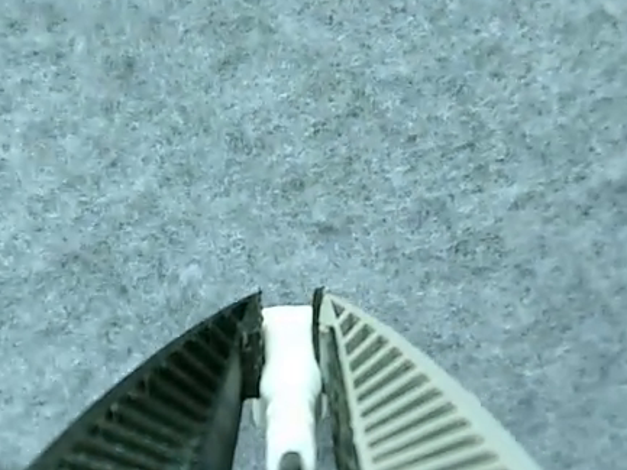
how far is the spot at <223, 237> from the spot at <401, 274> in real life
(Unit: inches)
1.6 inches
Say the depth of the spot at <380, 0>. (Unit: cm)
14.2 centimetres
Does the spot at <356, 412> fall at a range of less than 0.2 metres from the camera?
yep
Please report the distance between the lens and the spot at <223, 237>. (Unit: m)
0.149 metres
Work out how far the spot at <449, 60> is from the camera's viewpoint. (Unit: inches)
5.6 inches
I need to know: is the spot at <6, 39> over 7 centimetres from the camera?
yep
